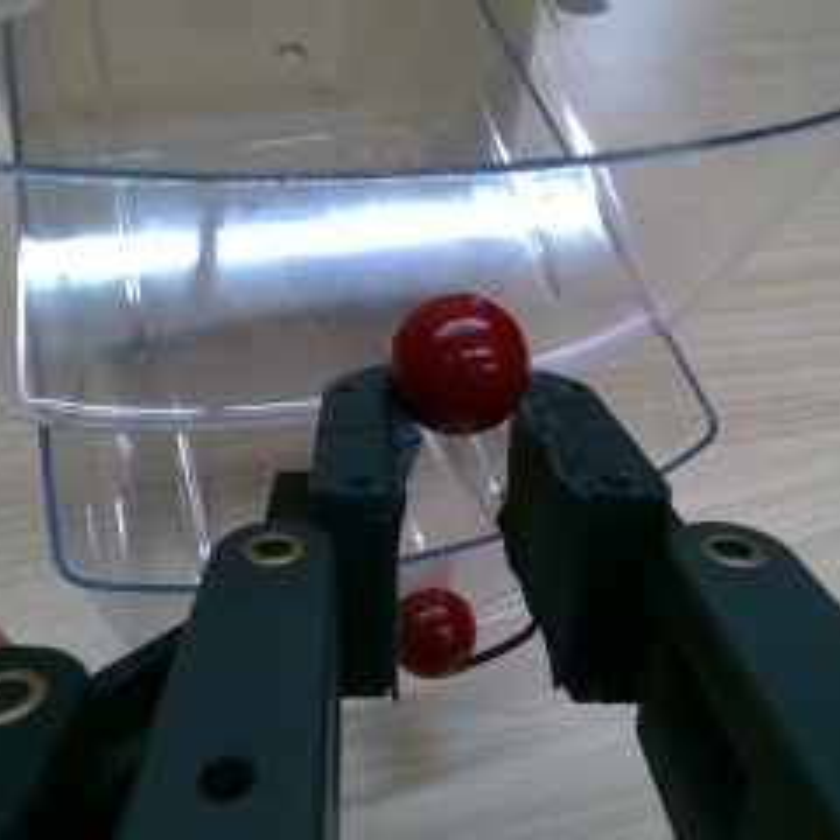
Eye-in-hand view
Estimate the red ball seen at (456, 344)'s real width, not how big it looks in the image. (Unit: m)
0.020 meters
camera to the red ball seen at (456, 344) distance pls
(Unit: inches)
4.0 inches
